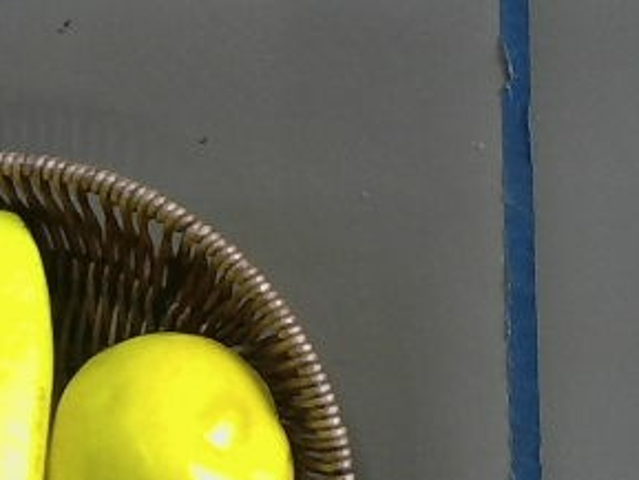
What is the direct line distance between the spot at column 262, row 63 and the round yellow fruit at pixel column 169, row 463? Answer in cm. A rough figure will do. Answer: 14 centimetres
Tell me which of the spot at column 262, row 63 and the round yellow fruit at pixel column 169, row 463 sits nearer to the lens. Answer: the round yellow fruit at pixel column 169, row 463
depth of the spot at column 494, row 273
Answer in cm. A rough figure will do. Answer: 35 centimetres
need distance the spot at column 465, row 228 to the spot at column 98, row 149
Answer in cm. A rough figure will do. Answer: 13 centimetres
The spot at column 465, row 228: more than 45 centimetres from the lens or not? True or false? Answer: false
